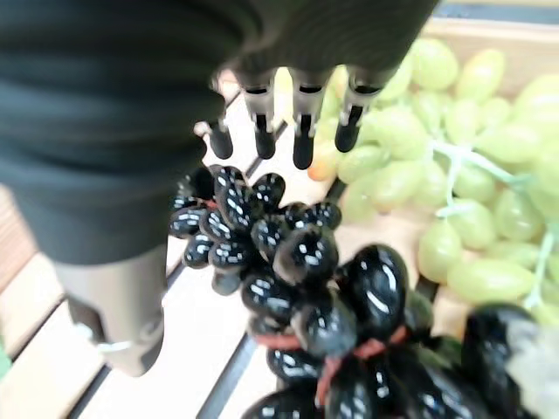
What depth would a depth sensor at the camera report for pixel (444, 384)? about 7.4 cm
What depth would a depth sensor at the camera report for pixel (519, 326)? about 7.5 cm
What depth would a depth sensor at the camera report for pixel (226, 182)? about 12.3 cm
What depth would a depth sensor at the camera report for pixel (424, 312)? about 9.8 cm
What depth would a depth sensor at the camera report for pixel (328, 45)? about 7.0 cm
